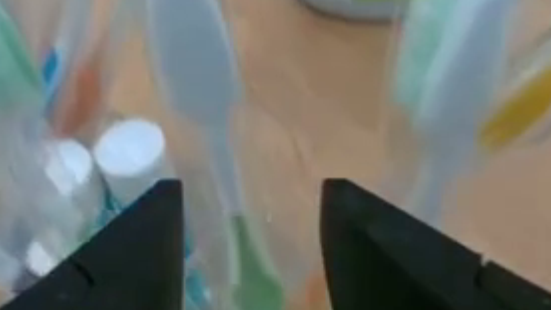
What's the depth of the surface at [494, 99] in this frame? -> 115 mm.
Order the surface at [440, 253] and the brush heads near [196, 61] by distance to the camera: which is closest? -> The surface at [440, 253].
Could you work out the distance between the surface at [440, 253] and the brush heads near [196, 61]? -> 57 mm.
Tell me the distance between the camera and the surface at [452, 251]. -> 82 mm.
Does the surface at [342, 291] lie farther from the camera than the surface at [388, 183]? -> No.
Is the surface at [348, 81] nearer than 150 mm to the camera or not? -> No.
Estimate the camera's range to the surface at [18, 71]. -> 131 mm.
